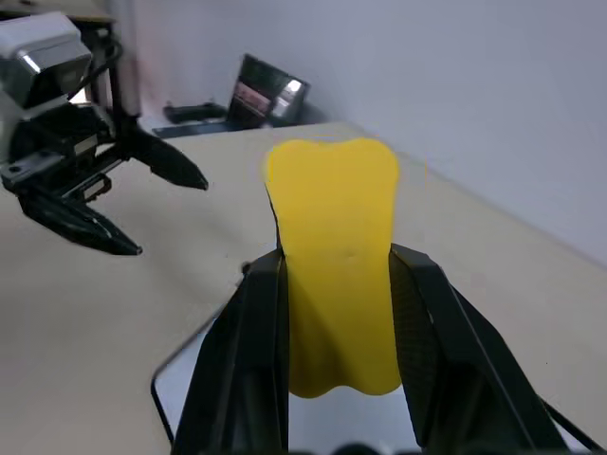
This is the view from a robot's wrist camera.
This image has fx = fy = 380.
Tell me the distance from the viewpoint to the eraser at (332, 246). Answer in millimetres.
92 millimetres

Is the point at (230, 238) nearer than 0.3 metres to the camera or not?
no

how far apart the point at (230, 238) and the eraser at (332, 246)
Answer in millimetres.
345 millimetres

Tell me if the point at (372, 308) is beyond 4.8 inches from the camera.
no

